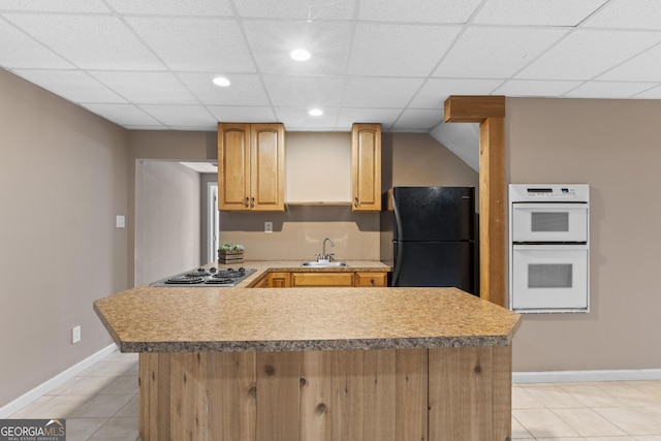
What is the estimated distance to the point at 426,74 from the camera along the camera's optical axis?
102 inches

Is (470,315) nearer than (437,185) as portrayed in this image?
Yes

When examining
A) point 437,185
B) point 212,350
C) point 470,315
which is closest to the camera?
point 212,350

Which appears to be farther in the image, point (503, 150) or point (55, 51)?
point (503, 150)

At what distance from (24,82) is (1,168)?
668 millimetres

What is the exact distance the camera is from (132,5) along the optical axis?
1.79 m

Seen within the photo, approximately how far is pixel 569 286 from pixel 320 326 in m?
2.67

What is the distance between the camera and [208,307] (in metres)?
1.53

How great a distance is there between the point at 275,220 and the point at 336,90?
182 cm

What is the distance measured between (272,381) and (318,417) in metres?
0.19

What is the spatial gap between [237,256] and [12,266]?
6.02 ft

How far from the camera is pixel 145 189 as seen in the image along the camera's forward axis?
14.5ft

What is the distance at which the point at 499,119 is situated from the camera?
3045 mm

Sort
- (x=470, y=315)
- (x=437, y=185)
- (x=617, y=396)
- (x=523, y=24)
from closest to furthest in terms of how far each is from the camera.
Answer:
(x=470, y=315) → (x=523, y=24) → (x=617, y=396) → (x=437, y=185)

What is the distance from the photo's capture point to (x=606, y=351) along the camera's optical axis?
3057 millimetres

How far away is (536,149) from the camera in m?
3.06

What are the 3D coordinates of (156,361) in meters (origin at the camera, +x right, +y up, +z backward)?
(-0.60, -0.49, -1.29)

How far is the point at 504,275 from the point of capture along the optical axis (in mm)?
3037

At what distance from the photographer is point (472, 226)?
131 inches

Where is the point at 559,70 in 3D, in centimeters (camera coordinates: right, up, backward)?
(155, 101, -254)

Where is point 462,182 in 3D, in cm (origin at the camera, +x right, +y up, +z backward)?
(148, 43, -421)

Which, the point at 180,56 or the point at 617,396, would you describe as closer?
the point at 180,56

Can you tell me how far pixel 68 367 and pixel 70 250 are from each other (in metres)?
0.97
